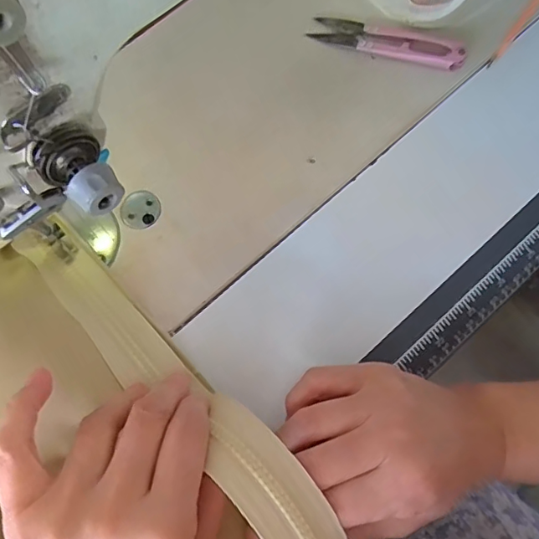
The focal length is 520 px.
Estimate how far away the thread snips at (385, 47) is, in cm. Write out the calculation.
Edges: (307, 33), (463, 63)
Physical size ≈ 10.5 cm
Apparent size = sqrt((463 - 307)^2 + (63 - 33)^2) = 159 px
Depth = focal length * physical size / apparent size = 520 * 10.5 / 159 = 34.3 cm
